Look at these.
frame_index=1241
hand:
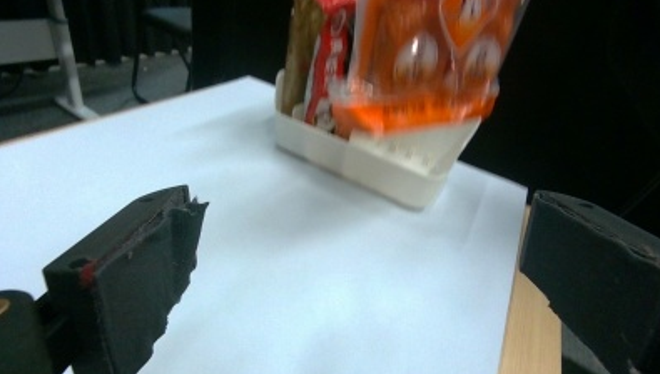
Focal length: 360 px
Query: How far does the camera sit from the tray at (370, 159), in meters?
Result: 0.403
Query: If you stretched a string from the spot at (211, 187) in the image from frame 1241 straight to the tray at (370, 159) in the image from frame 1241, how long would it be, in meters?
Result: 0.173
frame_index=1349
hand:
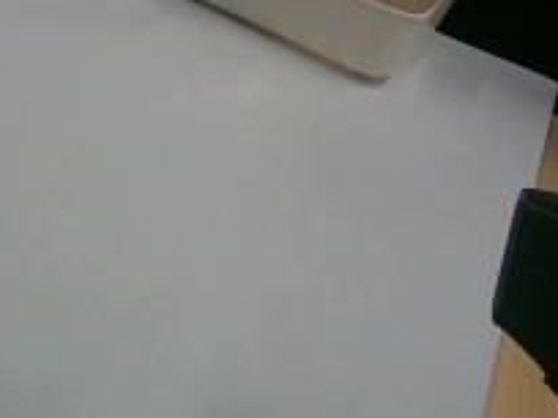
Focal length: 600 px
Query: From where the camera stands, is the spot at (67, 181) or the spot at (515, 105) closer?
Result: spot at (67, 181)
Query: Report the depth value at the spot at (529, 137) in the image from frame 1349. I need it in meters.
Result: 0.438
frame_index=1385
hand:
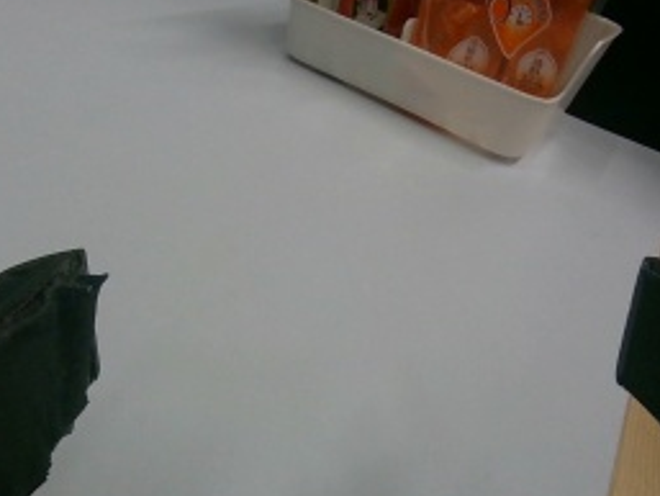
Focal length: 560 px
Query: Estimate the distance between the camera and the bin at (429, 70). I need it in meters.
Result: 0.397
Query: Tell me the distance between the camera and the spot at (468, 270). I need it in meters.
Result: 0.289
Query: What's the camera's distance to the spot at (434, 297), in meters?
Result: 0.265
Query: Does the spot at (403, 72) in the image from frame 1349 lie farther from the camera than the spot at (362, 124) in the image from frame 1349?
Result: Yes.
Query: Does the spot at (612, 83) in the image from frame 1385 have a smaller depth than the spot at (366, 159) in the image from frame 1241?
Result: No.
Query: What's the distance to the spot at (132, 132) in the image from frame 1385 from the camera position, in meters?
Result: 0.309
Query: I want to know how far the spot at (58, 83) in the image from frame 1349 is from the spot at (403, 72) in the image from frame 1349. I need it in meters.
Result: 0.264
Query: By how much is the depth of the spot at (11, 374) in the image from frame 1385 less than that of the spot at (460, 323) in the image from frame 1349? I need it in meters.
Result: 0.199
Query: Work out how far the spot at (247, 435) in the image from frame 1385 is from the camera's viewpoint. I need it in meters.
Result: 0.179
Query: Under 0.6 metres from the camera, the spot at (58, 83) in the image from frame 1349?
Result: Yes.
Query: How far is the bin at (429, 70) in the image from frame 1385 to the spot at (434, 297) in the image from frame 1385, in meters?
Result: 0.199
